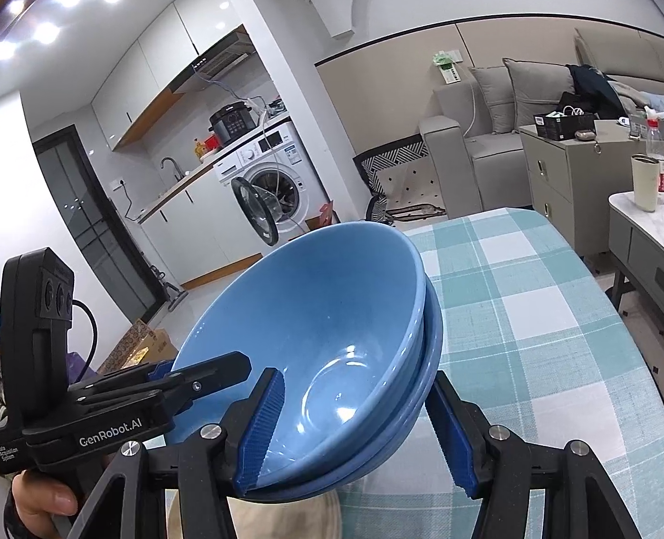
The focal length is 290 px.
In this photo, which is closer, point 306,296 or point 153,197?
point 306,296

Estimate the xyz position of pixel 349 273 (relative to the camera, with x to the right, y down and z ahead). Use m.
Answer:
(0.011, 0.003, 0.192)

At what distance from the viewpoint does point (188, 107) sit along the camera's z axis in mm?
2083

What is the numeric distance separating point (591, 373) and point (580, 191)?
70.1 cm

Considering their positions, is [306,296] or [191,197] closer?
[306,296]

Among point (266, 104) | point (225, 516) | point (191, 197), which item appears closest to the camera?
point (225, 516)

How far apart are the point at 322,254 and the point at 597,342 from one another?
0.897 feet

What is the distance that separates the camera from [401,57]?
1546 millimetres

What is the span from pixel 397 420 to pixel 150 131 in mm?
3236

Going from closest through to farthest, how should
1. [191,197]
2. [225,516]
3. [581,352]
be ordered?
[225,516] → [581,352] → [191,197]

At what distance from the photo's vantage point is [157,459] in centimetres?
6.2

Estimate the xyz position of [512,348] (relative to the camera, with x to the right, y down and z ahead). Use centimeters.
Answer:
(17.8, 7.4, 24.0)

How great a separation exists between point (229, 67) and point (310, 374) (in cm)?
249.9

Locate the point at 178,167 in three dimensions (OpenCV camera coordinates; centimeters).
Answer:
(-150.1, -102.8, 243.3)

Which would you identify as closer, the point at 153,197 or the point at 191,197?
the point at 191,197

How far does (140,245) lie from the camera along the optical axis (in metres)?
2.29

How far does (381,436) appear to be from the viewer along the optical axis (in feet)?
0.27

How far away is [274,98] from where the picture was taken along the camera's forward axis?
191.8cm

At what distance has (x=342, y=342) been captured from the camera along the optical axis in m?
0.20

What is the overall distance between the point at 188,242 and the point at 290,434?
8.091 ft

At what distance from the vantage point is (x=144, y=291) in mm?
2281

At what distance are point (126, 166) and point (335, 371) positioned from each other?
306.3cm

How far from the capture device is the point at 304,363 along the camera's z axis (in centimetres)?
20.1
